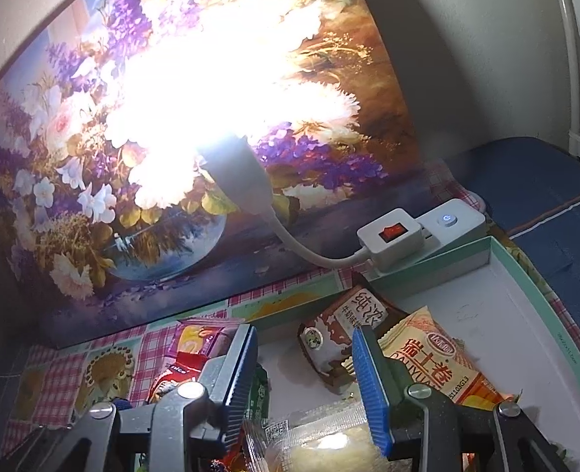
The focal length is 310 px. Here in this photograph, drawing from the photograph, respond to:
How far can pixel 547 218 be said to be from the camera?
236 millimetres

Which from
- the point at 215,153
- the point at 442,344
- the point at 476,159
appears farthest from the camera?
the point at 476,159

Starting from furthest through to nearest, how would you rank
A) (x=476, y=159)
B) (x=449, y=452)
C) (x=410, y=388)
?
1. (x=476, y=159)
2. (x=410, y=388)
3. (x=449, y=452)

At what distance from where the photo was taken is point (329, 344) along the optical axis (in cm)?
20.7

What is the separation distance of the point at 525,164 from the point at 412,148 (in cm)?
19.3

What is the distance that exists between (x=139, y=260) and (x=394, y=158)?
11.50 inches

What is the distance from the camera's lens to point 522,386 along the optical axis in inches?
5.70

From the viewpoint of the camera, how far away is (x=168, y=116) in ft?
0.866

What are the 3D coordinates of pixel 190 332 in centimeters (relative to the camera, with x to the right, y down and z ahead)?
(-7.8, 7.4, 22.4)

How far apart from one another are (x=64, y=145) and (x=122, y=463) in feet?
1.137

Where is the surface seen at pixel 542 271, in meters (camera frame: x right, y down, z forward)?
(0.218, 0.028, 0.200)

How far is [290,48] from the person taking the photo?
0.238 m

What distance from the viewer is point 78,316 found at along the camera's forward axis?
363mm

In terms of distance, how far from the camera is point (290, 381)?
226 mm

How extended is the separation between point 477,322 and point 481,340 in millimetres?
16

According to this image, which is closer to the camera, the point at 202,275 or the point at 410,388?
the point at 410,388

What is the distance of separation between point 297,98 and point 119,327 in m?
0.359

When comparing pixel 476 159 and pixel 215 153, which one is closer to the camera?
pixel 215 153

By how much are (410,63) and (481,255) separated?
0.246 meters

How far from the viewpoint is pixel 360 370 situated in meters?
0.094

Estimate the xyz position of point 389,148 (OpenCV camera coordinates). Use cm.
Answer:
(9.2, -8.1, 26.9)

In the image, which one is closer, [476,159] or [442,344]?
[442,344]

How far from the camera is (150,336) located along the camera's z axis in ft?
1.102
